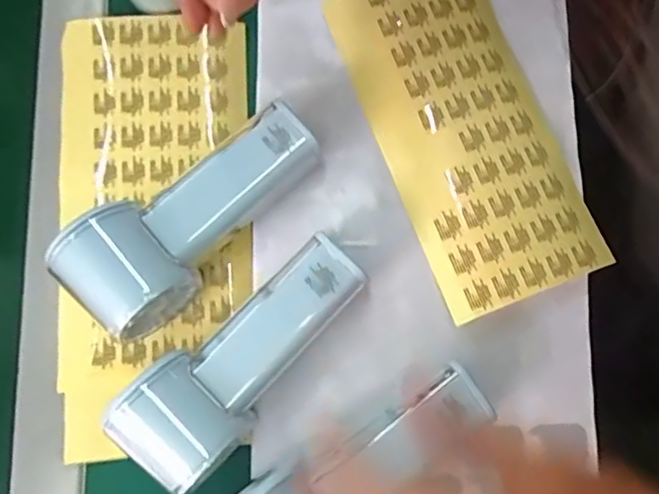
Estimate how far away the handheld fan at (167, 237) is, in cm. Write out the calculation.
Edge pixels: (75, 299), (316, 140)
Physical size ≈ 16.1 cm
Size in the image = sqrt((316 - 75)^2 + (299 - 140)^2) = 289 px
Focal length ≈ 560 px
Depth = focal length * physical size / size in the image = 560 * 16.1 / 289 = 31.2 cm
